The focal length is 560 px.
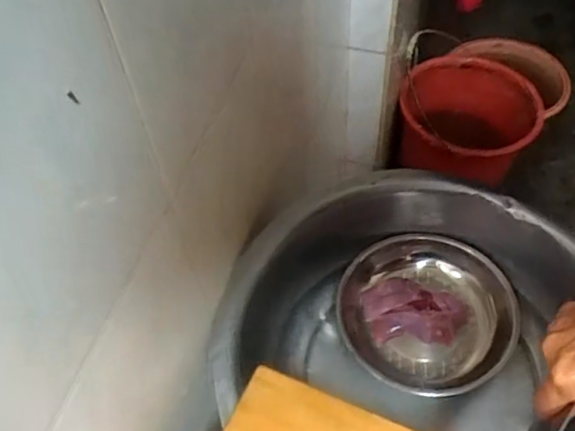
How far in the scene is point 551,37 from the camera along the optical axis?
187.0 cm

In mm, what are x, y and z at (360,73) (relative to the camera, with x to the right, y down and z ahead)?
(140, -273, 1072)

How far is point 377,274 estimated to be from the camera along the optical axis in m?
0.700

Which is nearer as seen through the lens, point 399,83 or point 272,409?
point 272,409

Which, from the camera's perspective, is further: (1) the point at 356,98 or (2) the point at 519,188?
(2) the point at 519,188

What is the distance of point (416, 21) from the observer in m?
1.717

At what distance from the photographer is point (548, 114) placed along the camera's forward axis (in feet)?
4.785

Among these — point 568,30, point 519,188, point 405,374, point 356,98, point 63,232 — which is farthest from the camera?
point 568,30

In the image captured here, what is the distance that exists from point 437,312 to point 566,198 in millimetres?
1006

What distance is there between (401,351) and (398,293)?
70mm

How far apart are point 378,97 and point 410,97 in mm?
187

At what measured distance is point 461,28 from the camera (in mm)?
1853

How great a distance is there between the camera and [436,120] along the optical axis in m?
1.324

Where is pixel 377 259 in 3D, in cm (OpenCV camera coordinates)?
(11.4, 5.6, 70.3)

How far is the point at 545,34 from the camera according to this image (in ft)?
6.159

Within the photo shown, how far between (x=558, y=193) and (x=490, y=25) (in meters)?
0.725

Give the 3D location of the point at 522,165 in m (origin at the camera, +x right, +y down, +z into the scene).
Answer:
(0.643, -0.136, 1.507)

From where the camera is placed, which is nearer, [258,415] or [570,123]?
[258,415]

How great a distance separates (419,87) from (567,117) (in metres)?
0.649

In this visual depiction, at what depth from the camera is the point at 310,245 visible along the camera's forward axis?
2.180 ft

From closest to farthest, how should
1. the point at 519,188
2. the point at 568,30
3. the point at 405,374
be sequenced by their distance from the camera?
the point at 405,374 < the point at 519,188 < the point at 568,30

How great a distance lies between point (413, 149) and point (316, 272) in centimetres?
79.1

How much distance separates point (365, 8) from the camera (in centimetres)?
97.4
